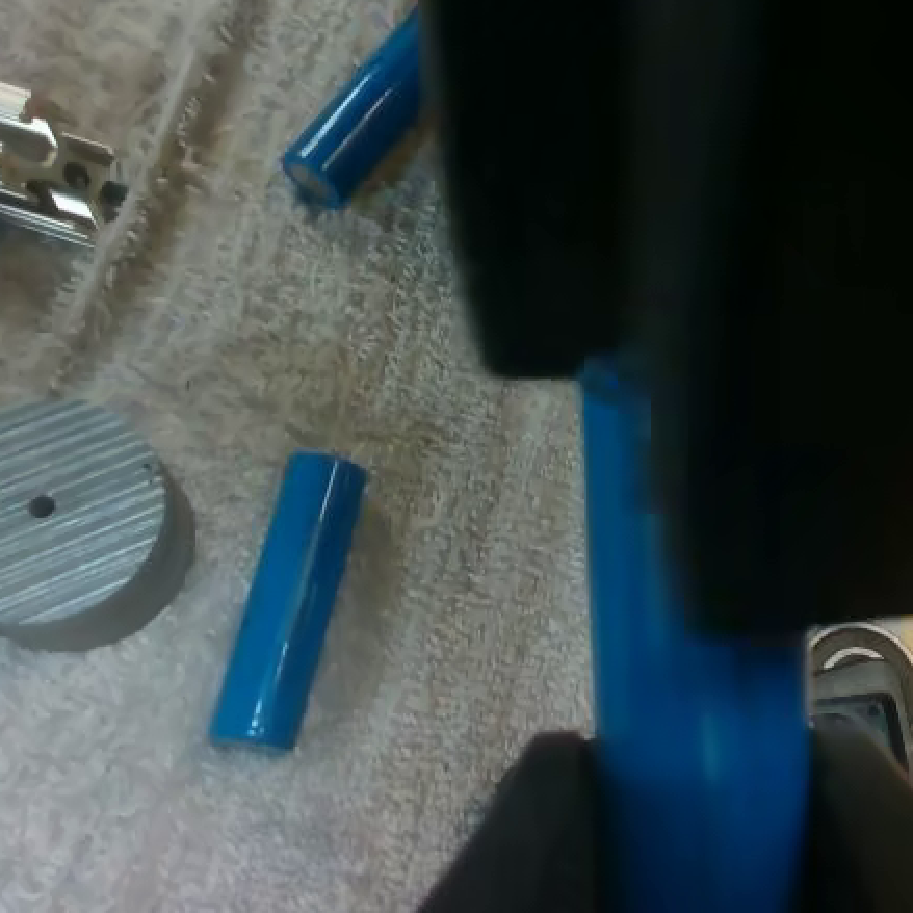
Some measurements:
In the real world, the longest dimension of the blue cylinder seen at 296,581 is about 6.4 cm.
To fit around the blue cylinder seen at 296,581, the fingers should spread 1.7 cm.
